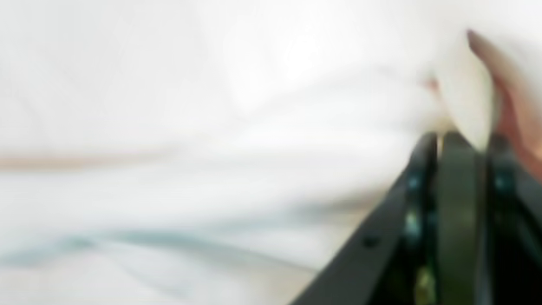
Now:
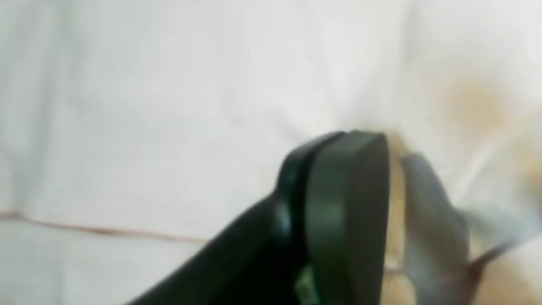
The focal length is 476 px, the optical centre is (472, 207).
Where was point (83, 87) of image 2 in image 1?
out of view
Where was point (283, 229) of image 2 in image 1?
on the gripper
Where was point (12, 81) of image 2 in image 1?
out of view
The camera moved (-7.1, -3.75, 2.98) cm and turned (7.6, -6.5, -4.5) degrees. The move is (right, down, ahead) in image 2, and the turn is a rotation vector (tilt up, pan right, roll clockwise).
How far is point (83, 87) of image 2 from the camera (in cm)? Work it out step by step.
Match in image 1: out of view, so can't triangulate
Estimated depth ≈ 19.1 cm
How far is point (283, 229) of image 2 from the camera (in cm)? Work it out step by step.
Match in image 1: it moves with the camera, so can't triangulate
Estimated depth ≈ 8.3 cm
